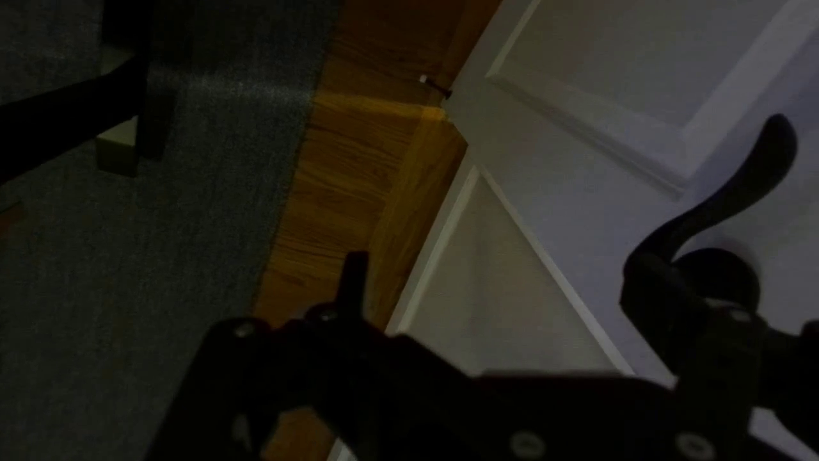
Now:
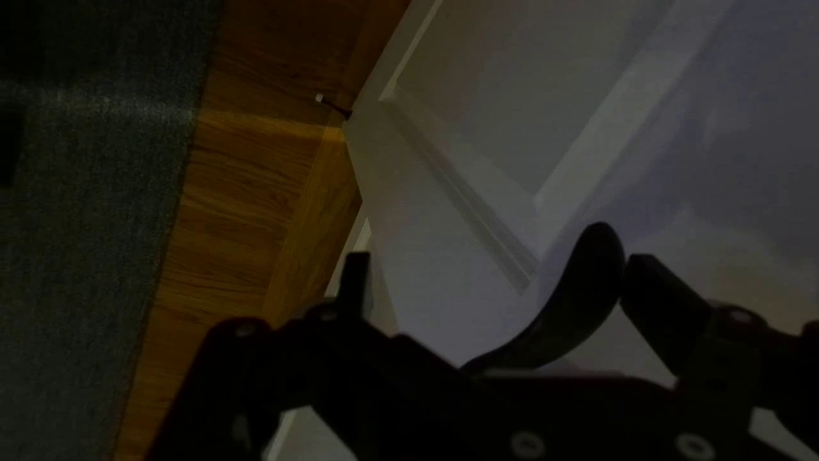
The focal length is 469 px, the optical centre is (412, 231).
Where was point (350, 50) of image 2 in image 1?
[451, 34]
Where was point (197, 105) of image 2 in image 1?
[315, 88]
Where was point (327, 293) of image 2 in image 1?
[419, 261]
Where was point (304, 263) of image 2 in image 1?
[398, 234]
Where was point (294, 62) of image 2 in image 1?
[400, 47]
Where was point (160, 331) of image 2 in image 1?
[271, 292]
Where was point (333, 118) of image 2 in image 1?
[433, 97]
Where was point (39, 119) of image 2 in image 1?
[186, 101]
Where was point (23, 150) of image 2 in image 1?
[172, 128]
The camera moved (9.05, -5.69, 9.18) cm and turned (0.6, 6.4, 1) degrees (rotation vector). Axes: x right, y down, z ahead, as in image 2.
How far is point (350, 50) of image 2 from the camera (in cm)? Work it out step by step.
Match in image 1: (451, 34)
Lens distortion: small
Corrected for the turn = (451, 34) rotated by (-0.6, -6.4, -1) degrees = (395, 40)
Shift in x = 395 - 350 = 45 px
Pixels from centre = 395 - 412 = -17 px
Depth = (focal length · move right - pixels from centre · move ahead) / shift = (469 · 9.05 - (-17) · 9.18) / 45 = (4244.45 - (-156.06)) / 45 = 4400.51 / 45 = 97.8 cm
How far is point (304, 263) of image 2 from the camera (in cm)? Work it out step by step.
Match in image 1: (398, 234)
Lens distortion: small
Corrected for the turn = (398, 234) rotated by (-0.6, -6.4, -1) degrees = (345, 240)
Shift in x = 345 - 304 = 41 px
Pixels from centre = 345 - 412 = -67 px
Depth = (focal length · move right - pixels from centre · move ahead) / shift = (469 · 9.05 - (-67) · 9.18) / 41 = (4244.45 - (-615.06)) / 41 = 4859.51 / 41 = 118.5 cm
